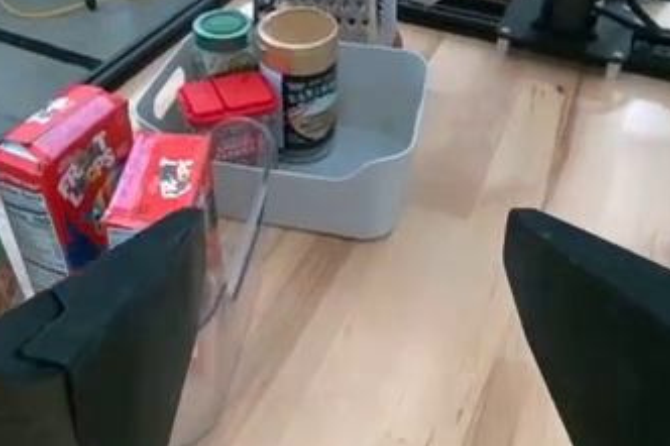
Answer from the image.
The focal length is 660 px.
1. In 3D, how far are the fingertips from the green-lidded jar at (220, 29)? Round it.
39 centimeters
